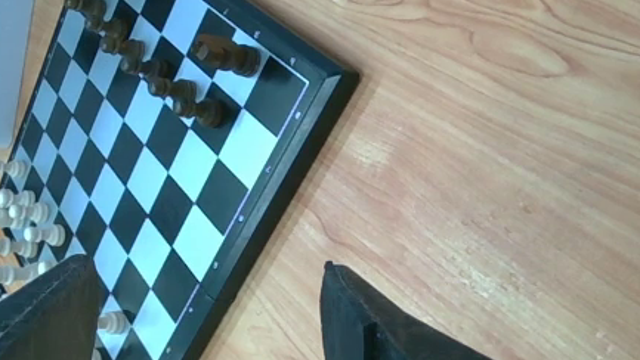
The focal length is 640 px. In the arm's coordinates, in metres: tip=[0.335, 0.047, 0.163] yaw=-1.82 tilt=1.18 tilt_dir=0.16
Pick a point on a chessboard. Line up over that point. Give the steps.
Chessboard: pixel (166, 189)
Spot straight below the gripper: (480, 275)
Error right in the image ≈ -0.186 m
Error up in the image ≈ 0.054 m
Image right, in the arm's axes = (cos(yaw), sin(yaw)) = (cos(-1.82), sin(-1.82)) = (-0.247, -0.969)
Image up, in the arm's axes = (-sin(yaw), cos(yaw)) = (0.969, -0.247)
Move = error right * image right + error up * image up = -0.186 * (-0.247, -0.969) + 0.054 * (0.969, -0.247) = (0.098, 0.167) m
Goal = tip + move = (0.335, 0.047) + (0.098, 0.167) = (0.433, 0.214) m
Distance to move = sqrt(0.098^2 + 0.167^2) = 0.194 m
Already lined up (within 0.02 m)? 0.194 >= 0.02, so no
